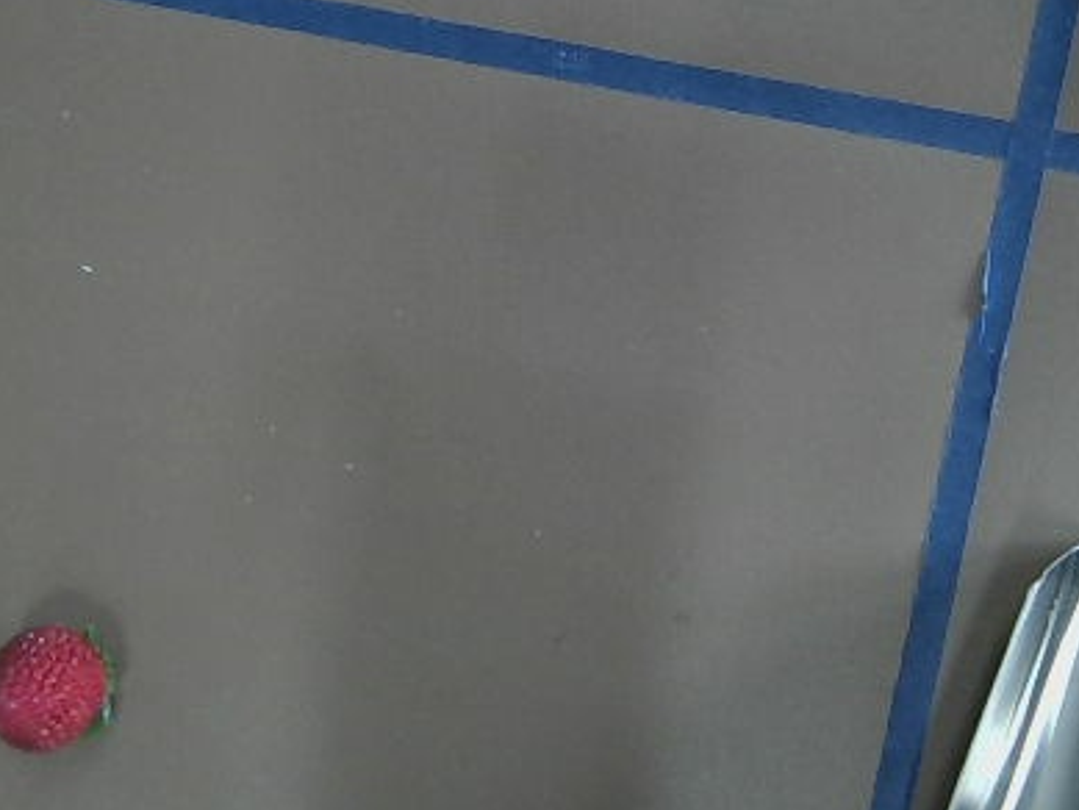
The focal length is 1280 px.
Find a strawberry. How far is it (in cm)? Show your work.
Position in the image: (45, 689)
Endpoints: (45, 628), (45, 750)
Apparent size = 750 - 628 = 122 px
Actual size: about 3.1 cm
Distance from the camera = focal length * actual size / apparent size = 1280 * 3.1 / 122 = 32.5 cm
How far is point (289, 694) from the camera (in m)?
0.35
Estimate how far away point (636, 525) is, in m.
0.34
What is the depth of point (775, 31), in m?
0.33
